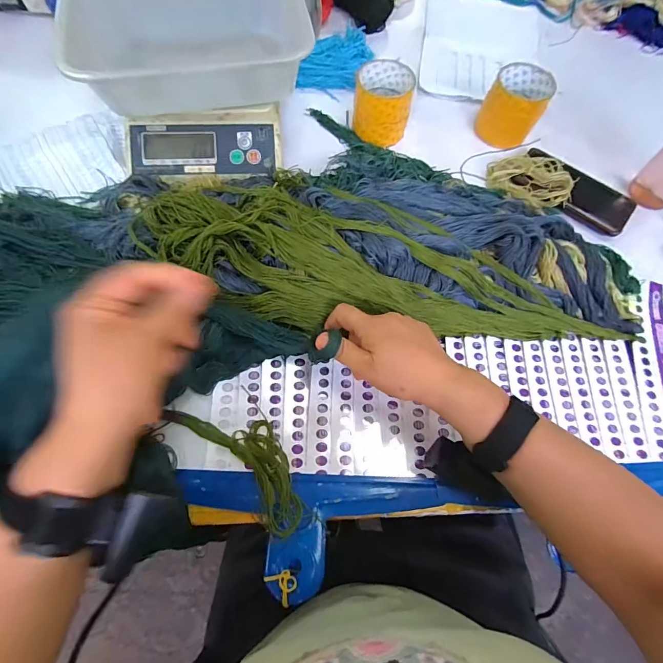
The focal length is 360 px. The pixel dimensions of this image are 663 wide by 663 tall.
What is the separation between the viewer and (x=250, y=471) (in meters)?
0.366

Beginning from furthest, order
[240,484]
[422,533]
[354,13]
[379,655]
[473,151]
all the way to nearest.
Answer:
1. [354,13]
2. [473,151]
3. [422,533]
4. [240,484]
5. [379,655]

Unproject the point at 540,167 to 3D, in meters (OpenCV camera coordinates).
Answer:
(0.297, -0.232, 0.517)

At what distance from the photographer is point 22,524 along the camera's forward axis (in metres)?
0.221

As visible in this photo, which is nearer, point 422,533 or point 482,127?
point 422,533

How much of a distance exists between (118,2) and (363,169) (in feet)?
1.198

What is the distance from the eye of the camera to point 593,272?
17.19 inches

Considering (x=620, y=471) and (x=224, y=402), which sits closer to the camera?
(x=620, y=471)

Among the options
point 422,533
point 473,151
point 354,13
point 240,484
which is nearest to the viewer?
point 240,484

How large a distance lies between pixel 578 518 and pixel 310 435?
0.238 meters

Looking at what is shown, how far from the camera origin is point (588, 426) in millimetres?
404

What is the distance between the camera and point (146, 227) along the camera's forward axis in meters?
0.408

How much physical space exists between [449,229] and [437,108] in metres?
0.286

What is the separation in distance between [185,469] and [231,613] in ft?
0.723

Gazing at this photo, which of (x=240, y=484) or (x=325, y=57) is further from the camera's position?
(x=325, y=57)

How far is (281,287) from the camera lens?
1.284 ft

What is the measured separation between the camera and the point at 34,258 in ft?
1.318

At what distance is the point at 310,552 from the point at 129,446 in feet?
0.628

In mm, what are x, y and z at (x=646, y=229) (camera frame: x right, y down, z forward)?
(450, -146, 521)

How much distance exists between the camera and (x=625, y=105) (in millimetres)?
693

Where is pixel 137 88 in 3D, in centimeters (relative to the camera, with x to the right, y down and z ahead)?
(-23.1, -28.8, 43.4)

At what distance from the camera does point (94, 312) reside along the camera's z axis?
0.241 m

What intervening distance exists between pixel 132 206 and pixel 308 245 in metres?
0.230
